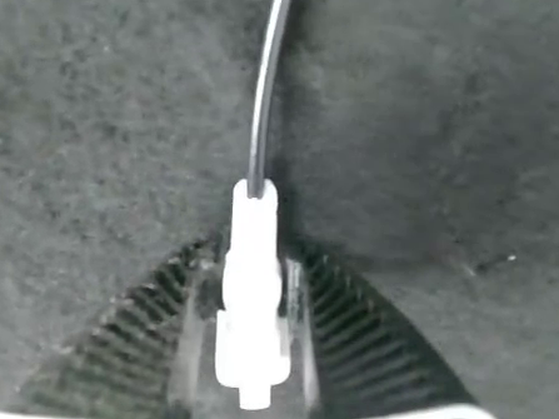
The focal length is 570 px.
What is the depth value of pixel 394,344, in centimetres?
Approx. 9.7cm
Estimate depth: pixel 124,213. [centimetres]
Approx. 11.7cm
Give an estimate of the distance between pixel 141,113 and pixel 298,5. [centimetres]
Approx. 3.4cm
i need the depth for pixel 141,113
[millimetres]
Approx. 100mm
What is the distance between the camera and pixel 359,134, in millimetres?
Approx. 99mm
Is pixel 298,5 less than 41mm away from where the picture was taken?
No
